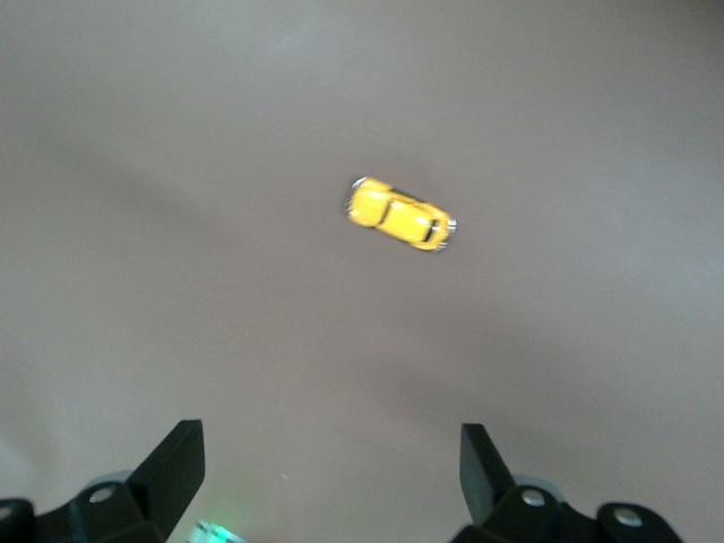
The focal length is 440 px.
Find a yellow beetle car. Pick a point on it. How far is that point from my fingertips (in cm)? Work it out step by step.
Where the fingertips would meet: pixel (336, 432), depth ≈ 16.4 cm
Yellow beetle car: pixel (378, 206), depth ≈ 43.7 cm
Forward = object depth - fingertip depth = 43.7 - 16.4 = 27.3 cm
Right of the fingertips ≈ 2.4 cm
Down from the fingertips ≈ -12.6 cm
Total distance = √(forward² + right² + down²) = √(27.3² + 2.4² + (-12.6)²) = 30.2 cm
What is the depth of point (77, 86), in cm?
46.9
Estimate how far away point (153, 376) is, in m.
0.545
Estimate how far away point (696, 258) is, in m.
0.453
